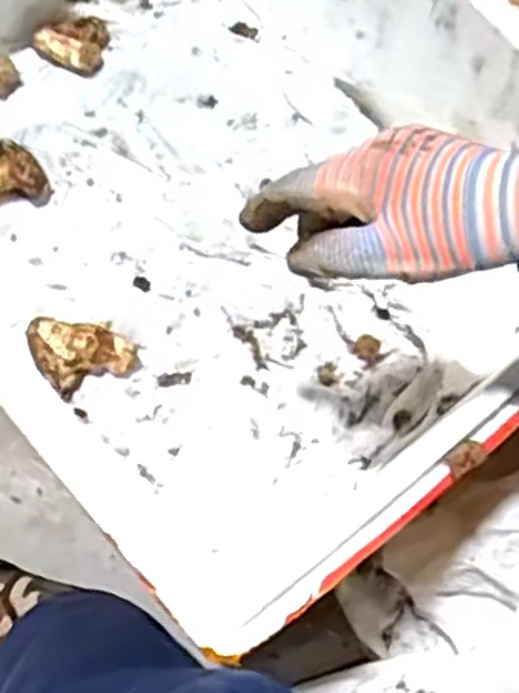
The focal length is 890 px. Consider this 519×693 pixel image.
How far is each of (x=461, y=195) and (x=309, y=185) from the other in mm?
75

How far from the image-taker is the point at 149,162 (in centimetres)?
78.1

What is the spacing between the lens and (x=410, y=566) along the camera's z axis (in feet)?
2.44

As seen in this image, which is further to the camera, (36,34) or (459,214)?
(36,34)

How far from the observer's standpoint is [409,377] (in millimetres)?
717

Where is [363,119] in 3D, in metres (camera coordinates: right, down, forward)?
(0.084, -0.186, 0.756)

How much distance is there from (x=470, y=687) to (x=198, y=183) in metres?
0.48

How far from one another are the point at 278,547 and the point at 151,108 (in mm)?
391

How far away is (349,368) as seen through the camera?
0.73 m

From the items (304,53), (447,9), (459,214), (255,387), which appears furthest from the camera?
(304,53)

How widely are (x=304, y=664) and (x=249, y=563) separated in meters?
0.17

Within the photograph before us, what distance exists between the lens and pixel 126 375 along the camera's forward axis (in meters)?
0.73

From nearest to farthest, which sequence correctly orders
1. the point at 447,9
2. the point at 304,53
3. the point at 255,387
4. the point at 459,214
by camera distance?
the point at 459,214 < the point at 447,9 < the point at 255,387 < the point at 304,53

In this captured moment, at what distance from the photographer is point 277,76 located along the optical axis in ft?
2.61

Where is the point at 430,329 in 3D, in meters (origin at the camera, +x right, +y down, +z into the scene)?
(0.138, -0.012, 0.731)

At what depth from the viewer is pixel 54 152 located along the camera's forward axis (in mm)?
769

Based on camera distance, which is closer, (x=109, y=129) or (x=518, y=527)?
(x=518, y=527)

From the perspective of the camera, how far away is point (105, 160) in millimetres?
773

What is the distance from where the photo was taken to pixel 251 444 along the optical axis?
2.242ft

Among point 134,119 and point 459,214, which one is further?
point 134,119

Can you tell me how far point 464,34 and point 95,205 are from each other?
12.66 inches

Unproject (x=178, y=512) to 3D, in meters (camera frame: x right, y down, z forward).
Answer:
(-0.063, 0.130, 0.680)

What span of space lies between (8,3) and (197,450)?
0.41 meters
